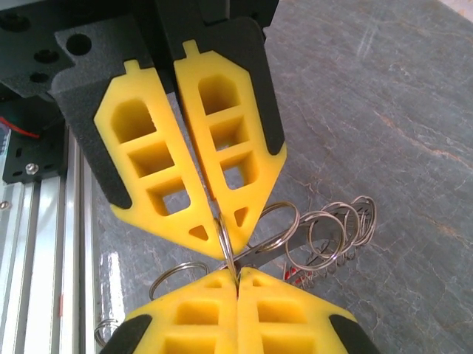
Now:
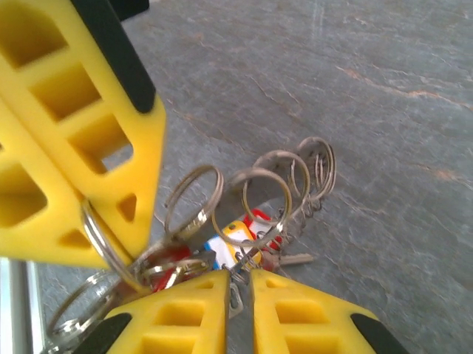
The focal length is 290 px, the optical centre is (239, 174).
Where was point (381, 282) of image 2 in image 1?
[375, 307]
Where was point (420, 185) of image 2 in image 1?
[424, 235]
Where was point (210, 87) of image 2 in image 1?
hidden
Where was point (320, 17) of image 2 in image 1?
[368, 59]
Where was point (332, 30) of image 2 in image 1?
[377, 75]
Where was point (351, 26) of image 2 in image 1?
[395, 75]
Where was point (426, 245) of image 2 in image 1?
[417, 286]
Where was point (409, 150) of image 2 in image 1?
[421, 202]
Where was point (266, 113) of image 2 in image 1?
[305, 142]
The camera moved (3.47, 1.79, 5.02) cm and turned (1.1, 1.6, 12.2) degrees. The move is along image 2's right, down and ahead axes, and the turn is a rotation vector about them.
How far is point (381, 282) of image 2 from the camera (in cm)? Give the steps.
Match in image 1: (375, 307)
Lens distortion: small
With the camera's turn undone = (375, 307) rotated by (-1.1, -1.6, -12.2) degrees = (392, 281)
Parallax in x = 392 − 381 = 11 px
Pixels from centre = 392 − 239 = 153 px
Depth = (focal length × move right − pixels from centre × move ahead) / parallax = (290 × 3.47 − 153 × 5.02) / 11 = (1006.3 − 768.06) / 11 = 238.24 / 11 = 21.7 cm
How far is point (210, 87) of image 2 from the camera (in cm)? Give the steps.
Match in image 1: hidden, so can't triangulate
Estimated depth ≈ 37.3 cm
